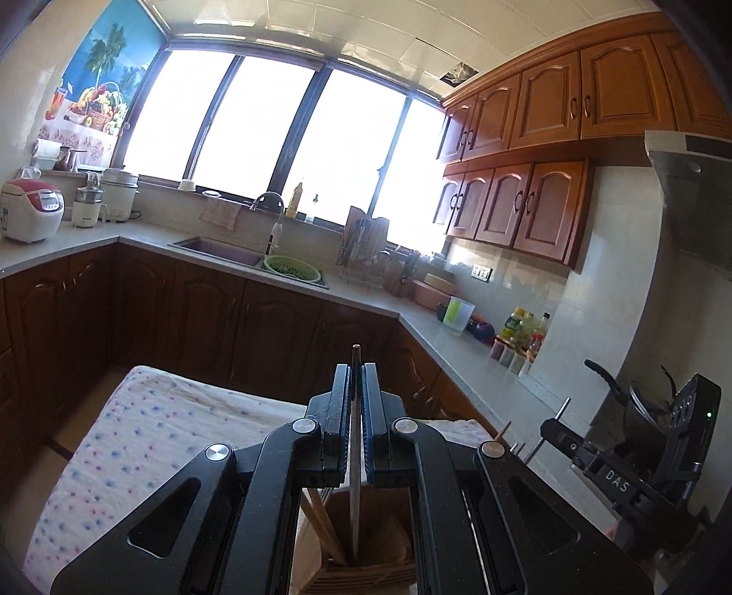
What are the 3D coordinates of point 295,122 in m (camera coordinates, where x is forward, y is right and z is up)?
(1.628, -0.384, 1.210)

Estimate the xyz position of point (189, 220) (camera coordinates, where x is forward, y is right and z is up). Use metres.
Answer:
(1.506, -1.014, 0.497)

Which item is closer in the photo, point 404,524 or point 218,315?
point 404,524

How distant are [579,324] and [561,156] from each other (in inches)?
25.35

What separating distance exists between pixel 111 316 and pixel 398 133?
213.8 cm

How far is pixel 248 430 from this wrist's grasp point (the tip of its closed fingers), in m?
0.36

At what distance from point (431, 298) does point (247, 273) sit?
103.2cm

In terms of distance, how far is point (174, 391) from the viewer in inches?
15.89

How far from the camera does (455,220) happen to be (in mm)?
1526

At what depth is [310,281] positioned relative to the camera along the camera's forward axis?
4.474 feet

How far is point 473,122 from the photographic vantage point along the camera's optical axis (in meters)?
1.29

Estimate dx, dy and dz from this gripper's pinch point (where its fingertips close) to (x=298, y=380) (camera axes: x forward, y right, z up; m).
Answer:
(1.209, -0.267, -0.360)

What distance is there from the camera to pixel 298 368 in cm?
132.0

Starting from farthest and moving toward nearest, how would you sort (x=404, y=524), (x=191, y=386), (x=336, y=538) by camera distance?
(x=191, y=386) → (x=404, y=524) → (x=336, y=538)

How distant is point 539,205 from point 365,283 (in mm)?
1052

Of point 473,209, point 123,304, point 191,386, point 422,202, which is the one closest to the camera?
point 191,386

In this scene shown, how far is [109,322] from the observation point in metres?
1.05

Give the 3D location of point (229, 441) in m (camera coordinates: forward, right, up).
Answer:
(0.361, -0.186, -0.214)

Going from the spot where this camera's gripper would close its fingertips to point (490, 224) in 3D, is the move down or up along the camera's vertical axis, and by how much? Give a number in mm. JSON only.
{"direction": "up", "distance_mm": 407}

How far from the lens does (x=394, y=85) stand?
1.62 meters

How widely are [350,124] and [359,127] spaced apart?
0.07m

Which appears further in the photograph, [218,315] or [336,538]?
[218,315]

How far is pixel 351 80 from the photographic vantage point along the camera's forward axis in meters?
1.60

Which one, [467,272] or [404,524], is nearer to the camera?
[404,524]

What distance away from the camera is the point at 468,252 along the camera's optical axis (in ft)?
6.00

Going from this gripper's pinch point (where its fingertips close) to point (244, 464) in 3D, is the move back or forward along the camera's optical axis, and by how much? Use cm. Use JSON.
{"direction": "back", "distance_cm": 6.8}

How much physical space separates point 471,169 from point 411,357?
1.13 meters
